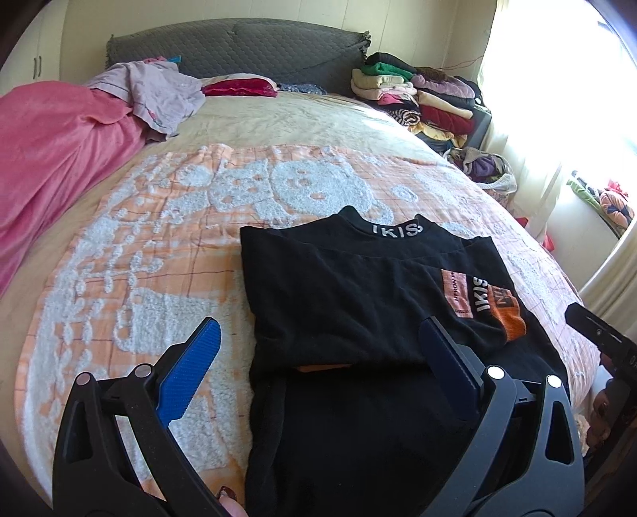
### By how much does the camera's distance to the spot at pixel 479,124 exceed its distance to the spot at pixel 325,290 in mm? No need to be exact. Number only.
1180

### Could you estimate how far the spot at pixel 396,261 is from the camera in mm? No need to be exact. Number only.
285

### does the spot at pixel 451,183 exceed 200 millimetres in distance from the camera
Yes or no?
Yes

